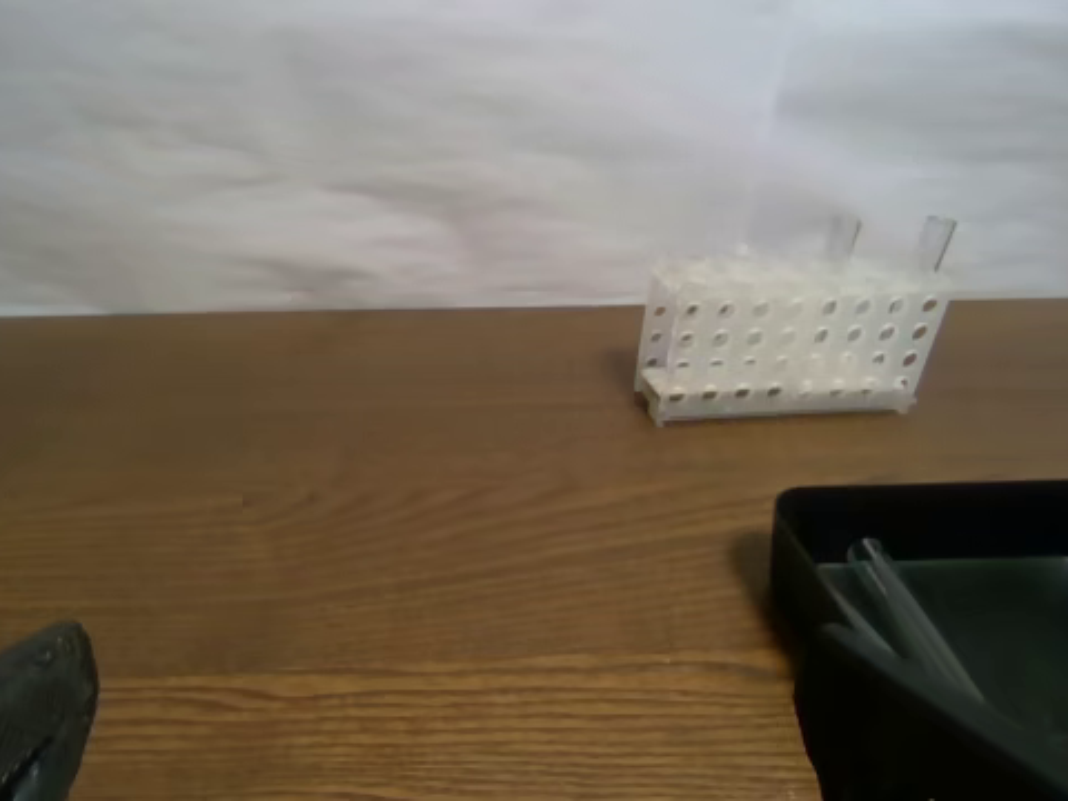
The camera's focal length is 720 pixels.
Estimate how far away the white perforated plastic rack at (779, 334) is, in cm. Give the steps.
Actual size ≈ 18.2 cm
Opposite edges: (643, 329), (945, 313)
Size in the image = √((945 − 643)² + (329 − 313)²) = 302 px
Depth = focal length × actual size ÷ size in the image = 720 × 18.2 ÷ 302 = 43.4 cm
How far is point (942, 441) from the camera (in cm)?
45.4
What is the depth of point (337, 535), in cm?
38.0
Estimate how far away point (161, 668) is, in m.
0.306
